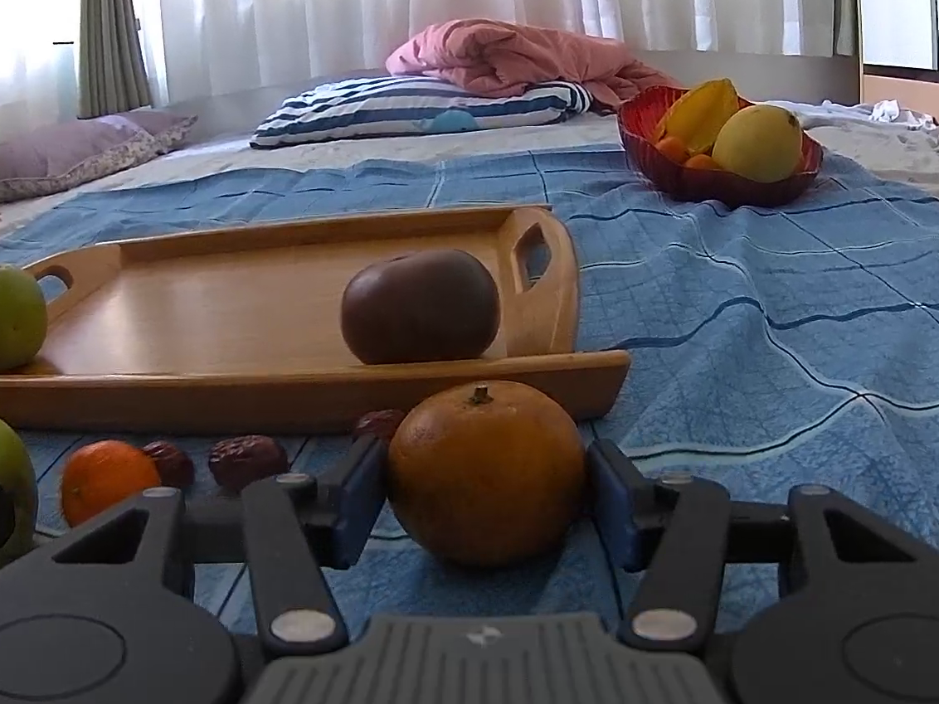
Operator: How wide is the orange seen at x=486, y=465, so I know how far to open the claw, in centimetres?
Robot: 4.2cm.
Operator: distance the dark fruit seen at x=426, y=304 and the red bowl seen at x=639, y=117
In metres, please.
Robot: 0.488m.
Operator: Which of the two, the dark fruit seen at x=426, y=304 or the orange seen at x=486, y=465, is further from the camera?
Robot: The dark fruit.
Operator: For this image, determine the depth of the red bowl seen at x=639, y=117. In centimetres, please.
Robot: 63.6cm.
